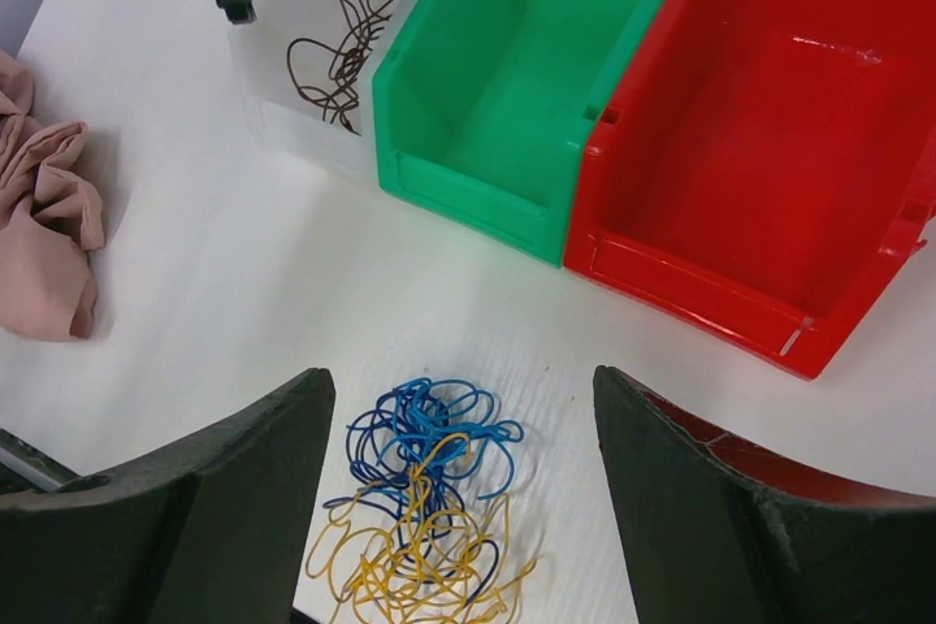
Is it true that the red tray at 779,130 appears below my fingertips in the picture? no
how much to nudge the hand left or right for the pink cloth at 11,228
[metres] left 0.333 metres
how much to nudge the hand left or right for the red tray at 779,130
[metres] right 0.161 metres
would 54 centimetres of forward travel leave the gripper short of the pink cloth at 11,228 no
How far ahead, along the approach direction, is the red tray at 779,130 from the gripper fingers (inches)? approx. 6.7 inches
